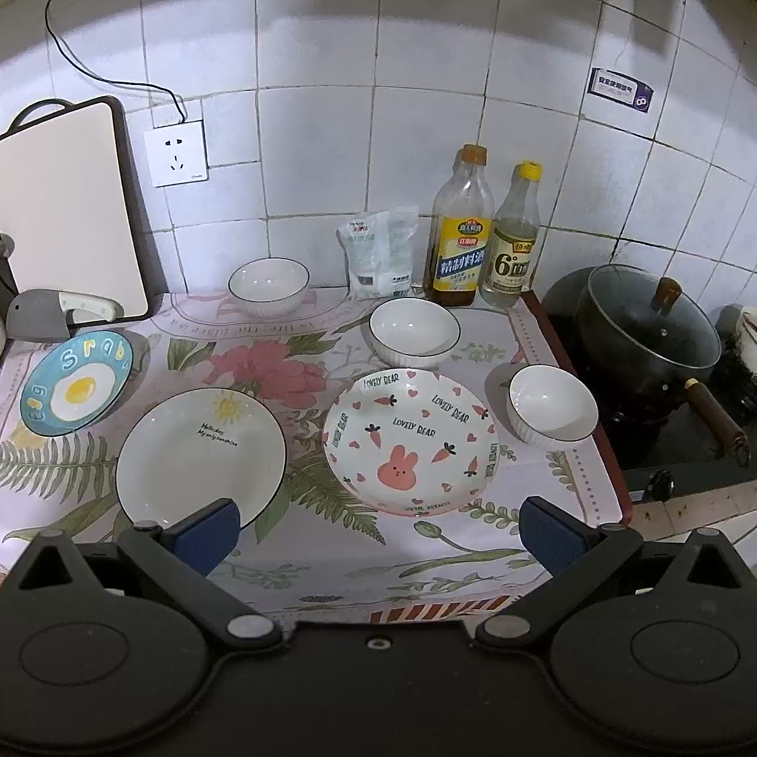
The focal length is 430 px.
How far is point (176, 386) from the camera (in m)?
0.540
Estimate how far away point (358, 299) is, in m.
0.672
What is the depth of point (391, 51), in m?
0.414
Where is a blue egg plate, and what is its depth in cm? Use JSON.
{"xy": [75, 382], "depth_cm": 53.5}
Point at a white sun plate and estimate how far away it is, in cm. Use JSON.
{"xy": [201, 457], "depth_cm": 47.0}
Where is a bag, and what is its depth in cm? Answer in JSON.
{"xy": [381, 250], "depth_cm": 61.7}
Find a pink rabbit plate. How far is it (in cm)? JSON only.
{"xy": [408, 442], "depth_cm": 50.8}
